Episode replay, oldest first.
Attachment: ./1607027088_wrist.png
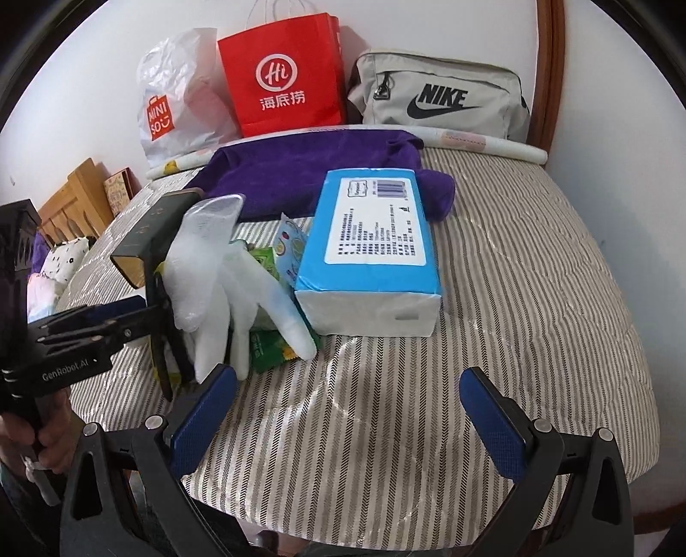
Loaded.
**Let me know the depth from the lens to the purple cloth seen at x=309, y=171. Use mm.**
~356mm

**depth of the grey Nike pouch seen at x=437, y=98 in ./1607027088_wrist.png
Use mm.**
~359mm

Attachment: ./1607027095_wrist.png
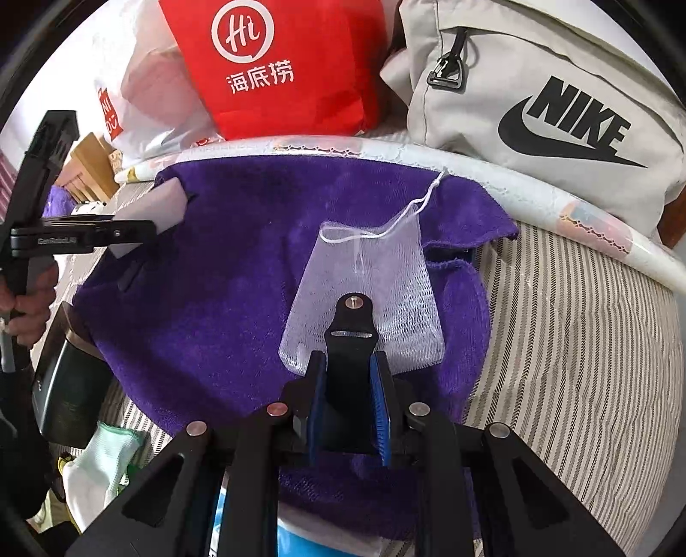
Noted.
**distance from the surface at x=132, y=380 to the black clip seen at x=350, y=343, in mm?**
~152mm

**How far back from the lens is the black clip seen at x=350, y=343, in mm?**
~128mm

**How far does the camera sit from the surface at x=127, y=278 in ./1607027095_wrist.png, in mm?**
~204mm

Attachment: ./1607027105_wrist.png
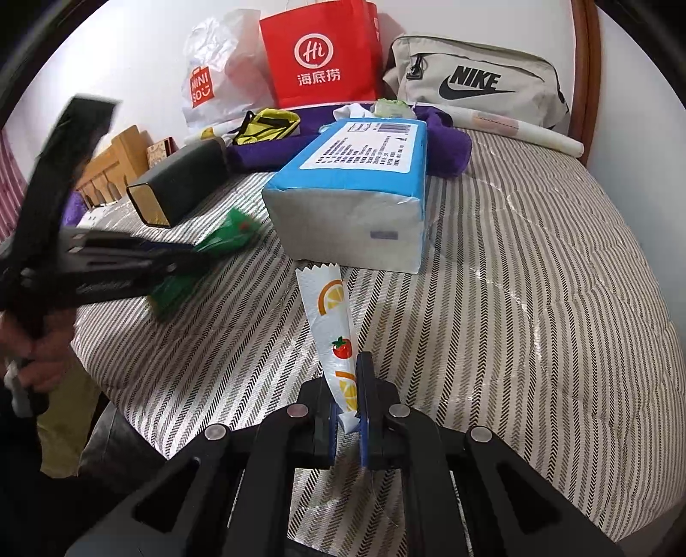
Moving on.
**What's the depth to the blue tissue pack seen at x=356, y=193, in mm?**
~123mm

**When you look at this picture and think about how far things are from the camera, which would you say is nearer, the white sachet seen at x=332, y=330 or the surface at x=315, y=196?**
the white sachet seen at x=332, y=330

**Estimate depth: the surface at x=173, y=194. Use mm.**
~229mm

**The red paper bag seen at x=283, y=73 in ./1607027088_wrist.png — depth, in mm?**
~367mm

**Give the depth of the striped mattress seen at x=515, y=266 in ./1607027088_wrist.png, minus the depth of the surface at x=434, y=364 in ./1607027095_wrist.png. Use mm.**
110mm

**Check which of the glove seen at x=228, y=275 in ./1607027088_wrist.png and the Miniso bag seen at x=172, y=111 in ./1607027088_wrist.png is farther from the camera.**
the Miniso bag

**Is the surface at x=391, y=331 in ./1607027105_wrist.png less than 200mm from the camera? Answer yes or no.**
yes

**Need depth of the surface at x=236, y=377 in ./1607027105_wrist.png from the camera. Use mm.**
~129mm

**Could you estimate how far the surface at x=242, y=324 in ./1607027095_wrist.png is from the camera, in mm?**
~163mm

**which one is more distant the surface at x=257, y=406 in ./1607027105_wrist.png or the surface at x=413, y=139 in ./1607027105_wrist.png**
the surface at x=413, y=139 in ./1607027105_wrist.png

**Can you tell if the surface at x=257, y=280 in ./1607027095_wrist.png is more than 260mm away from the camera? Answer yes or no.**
no

